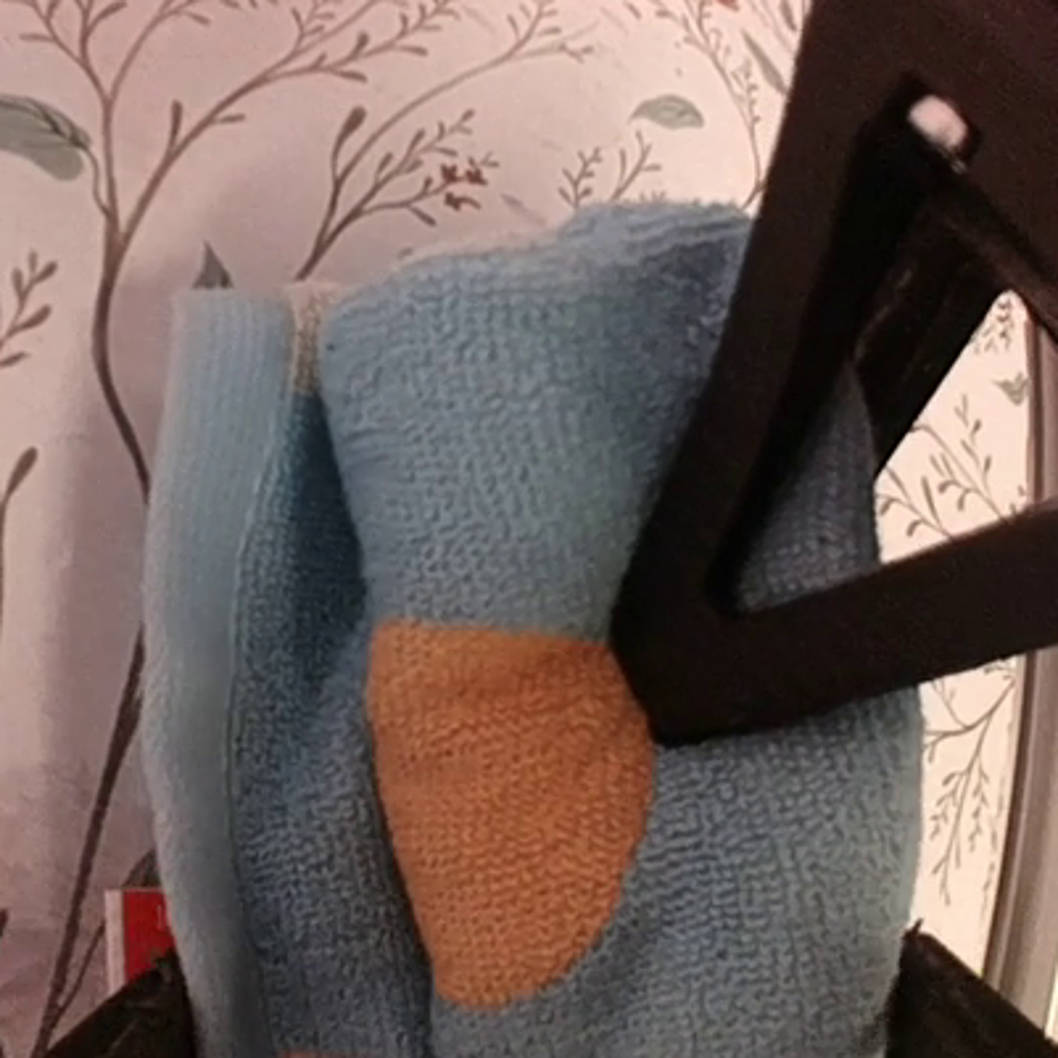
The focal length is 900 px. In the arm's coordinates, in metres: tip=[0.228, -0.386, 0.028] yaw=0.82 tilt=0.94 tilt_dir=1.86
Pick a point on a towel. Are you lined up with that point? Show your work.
Towel: at (547, 943)
Where the gripper would land if lowered straight down: (556, 988)
Gap right in the picture ≈ -0.009 m
Gap up in the picture ≈ 0.007 m
Picture right, in the arm's axes = (cos(yaw), sin(yaw)) = (cos(0.82), sin(0.82)) = (0.682, 0.731)
Picture up, in the arm's axes = (-sin(yaw), cos(yaw)) = (-0.731, 0.682)
Move = gap right * picture right + gap up * picture up = -0.009 * (0.682, 0.731) + 0.007 * (-0.731, 0.682) = (-0.011, -0.002) m
New position = tip + move = (0.228, -0.386) + (-0.011, -0.002) = (0.217, -0.388) m
Length of the move = sqrt((-0.011)^2 + (-0.002)^2) = 0.011 m
Lined up (within 0.02 m)? 0.011 < 0.02, so yes
